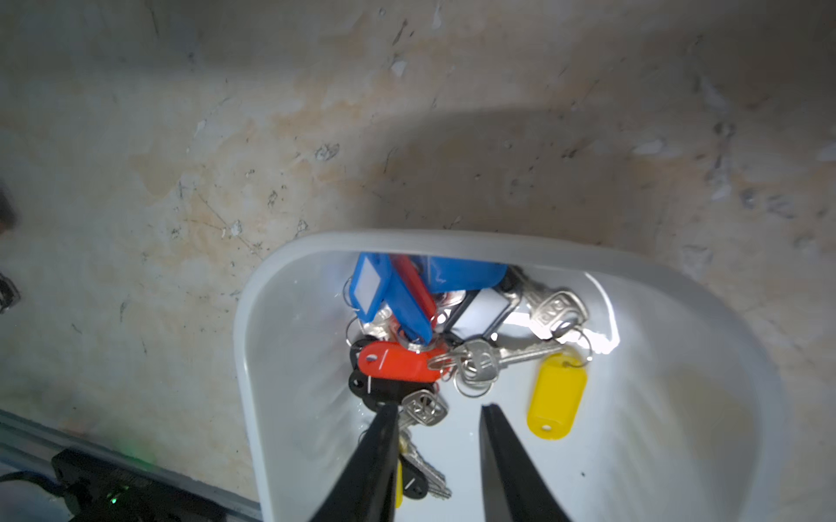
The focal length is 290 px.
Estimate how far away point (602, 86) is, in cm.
11.6
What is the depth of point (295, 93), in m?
0.146
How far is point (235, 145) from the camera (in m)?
0.161
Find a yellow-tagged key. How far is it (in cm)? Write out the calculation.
Pixel: (561, 381)
Edge pixels: (534, 390), (579, 402)
Size in pixels = √((579 - 534)² + (402 - 390)²) = 47 px
Physical size ≈ 2.2 cm
Depth = focal length · physical size / size in pixels = 290 · 2.2 / 47 = 13.6 cm
